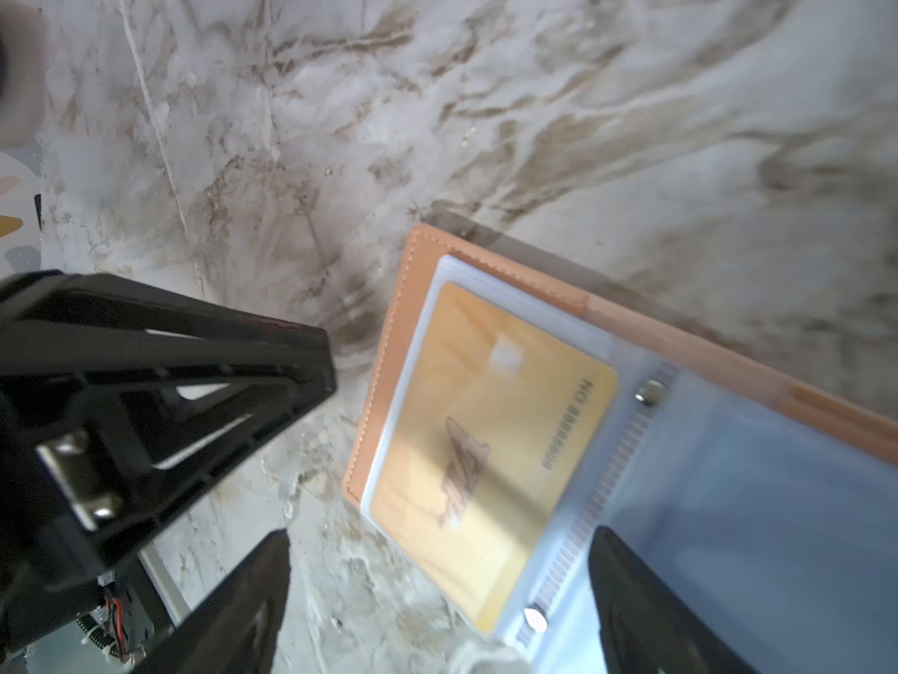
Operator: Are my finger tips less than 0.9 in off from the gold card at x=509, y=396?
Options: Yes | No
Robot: No
